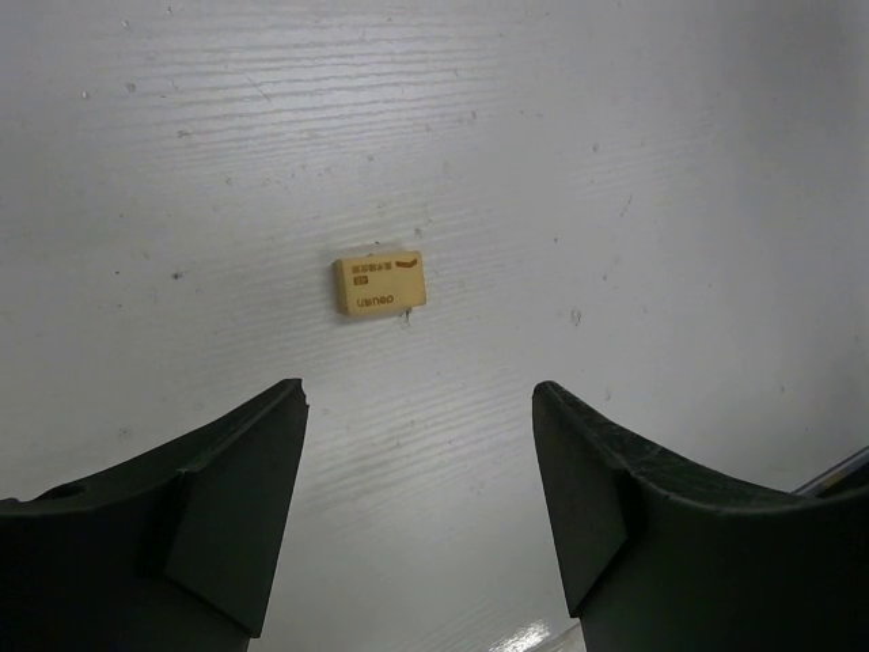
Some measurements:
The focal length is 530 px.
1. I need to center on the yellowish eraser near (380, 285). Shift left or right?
The yellowish eraser near (380, 285)? left.
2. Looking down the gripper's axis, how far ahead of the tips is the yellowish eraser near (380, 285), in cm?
6.0 centimeters ahead.
